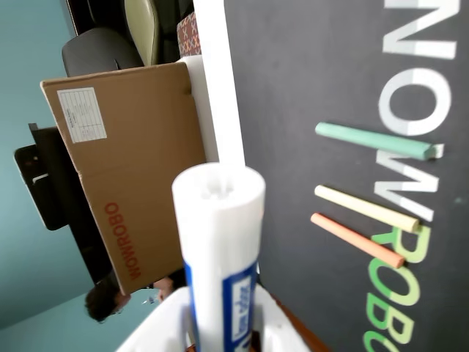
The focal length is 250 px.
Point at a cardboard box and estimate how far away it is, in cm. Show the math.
Position in the image: (121, 169)
Opposite edges: (111, 71), (179, 242)
Size in pixels = √((179 − 111)² + (242 − 71)²) = 184 px
True size ≈ 32.8 cm
Distance = focal length × true size / size in pixels = 250 × 32.8 / 184 = 44.6 cm
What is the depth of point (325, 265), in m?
0.261
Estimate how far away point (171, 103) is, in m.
0.446
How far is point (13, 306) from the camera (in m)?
2.206
